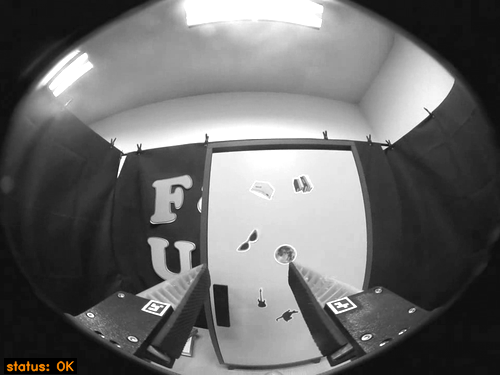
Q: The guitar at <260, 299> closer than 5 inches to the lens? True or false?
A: false
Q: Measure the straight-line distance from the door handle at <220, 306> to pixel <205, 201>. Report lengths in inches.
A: ~9.4 inches
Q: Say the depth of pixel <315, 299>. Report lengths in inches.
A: ~3.0 inches
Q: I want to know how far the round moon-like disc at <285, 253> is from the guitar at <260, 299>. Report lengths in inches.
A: ~4.5 inches
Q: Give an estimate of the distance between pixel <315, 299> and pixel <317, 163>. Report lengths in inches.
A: ~12.0 inches
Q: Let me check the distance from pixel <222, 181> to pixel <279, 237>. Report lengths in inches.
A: ~6.3 inches
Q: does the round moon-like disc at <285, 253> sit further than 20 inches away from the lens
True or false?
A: false
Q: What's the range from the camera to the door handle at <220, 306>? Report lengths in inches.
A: ~9.7 inches
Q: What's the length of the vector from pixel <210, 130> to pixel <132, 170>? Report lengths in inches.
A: ~30.6 inches
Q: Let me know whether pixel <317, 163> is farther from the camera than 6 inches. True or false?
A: true
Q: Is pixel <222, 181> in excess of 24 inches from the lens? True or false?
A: false
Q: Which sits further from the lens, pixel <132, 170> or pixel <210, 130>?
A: pixel <210, 130>
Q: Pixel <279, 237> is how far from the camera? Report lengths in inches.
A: ~11.2 inches
